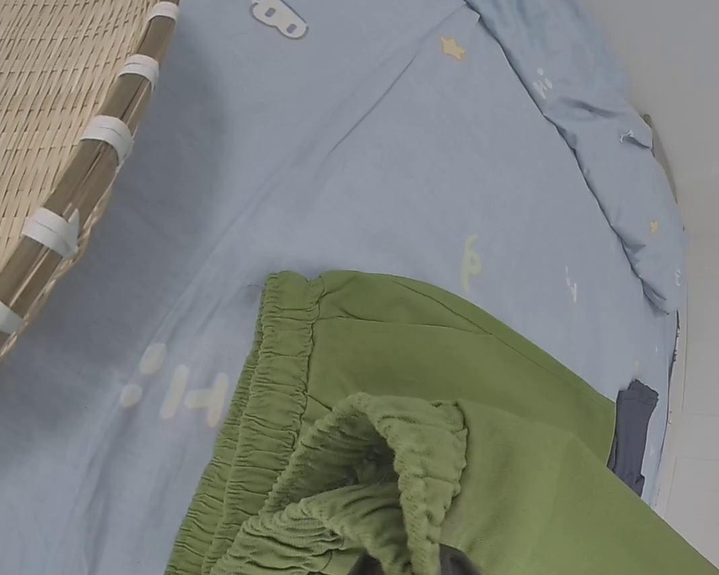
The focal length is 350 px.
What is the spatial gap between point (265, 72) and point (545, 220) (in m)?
0.325

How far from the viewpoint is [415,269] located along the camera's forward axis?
251 mm

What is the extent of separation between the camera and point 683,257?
2.199 ft

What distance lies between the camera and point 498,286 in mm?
303

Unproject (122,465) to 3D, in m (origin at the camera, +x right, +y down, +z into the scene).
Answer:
(-0.112, 0.074, 0.132)

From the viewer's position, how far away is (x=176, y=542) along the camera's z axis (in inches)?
5.17

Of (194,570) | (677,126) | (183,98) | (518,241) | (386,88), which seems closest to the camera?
(194,570)

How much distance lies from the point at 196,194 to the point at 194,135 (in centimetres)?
3.5

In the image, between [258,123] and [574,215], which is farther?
[574,215]

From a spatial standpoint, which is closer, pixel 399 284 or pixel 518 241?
pixel 399 284

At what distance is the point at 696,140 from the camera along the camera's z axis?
1.039m

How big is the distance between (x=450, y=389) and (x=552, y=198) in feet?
1.035

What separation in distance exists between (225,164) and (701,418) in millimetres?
1155

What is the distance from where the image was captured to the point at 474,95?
0.337 m

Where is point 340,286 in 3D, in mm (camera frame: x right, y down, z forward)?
(-11, -1, 199)

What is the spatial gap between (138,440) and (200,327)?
61 mm

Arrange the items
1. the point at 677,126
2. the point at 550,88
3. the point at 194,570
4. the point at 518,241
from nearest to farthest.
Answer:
the point at 194,570
the point at 518,241
the point at 550,88
the point at 677,126

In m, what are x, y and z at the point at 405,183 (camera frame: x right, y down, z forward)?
(0.033, -0.078, 0.261)

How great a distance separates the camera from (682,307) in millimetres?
852

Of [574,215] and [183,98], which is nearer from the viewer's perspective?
[183,98]

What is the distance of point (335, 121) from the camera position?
23.4 cm

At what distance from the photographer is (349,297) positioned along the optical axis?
201 mm

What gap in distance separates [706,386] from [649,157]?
2.196 feet
